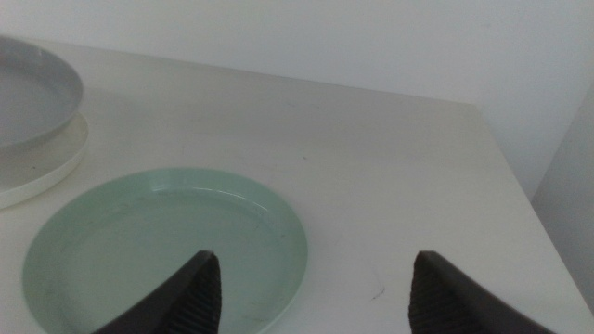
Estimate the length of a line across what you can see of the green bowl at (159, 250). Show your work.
True size ≈ 19.3 cm
Edge pixels: (28, 250), (307, 250)
Size in pixels = 307 − 28 = 279 px
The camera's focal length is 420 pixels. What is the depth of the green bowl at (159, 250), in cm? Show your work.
Depth = focal length × true size ÷ size in pixels = 420 × 19.3 ÷ 279 = 29.1 cm
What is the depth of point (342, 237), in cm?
35.5
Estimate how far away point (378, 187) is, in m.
0.422
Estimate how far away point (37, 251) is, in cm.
28.8
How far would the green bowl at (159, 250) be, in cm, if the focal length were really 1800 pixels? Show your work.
Depth = focal length × true size ÷ size in pixels = 1800 × 19.3 ÷ 279 = 124.5 cm
